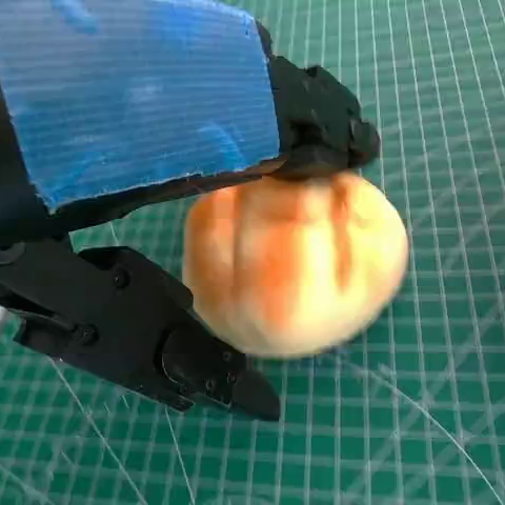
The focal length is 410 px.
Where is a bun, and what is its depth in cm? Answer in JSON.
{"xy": [294, 264], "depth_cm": 12.4}
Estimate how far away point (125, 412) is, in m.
0.159
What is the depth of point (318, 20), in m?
0.253
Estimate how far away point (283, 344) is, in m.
0.131
